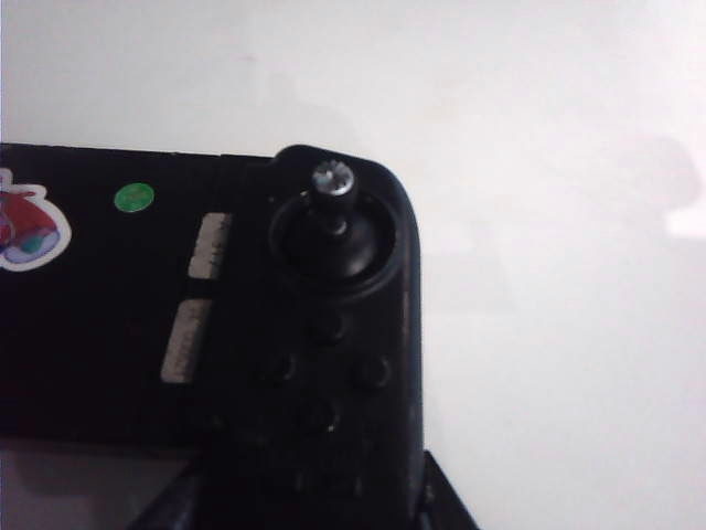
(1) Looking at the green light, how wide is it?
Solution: approximately 0.4 inches
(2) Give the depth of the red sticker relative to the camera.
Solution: approximately 4.9 inches
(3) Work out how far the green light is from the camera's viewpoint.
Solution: approximately 5.1 inches
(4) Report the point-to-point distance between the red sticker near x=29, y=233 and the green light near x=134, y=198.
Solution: approximately 1.0 inches
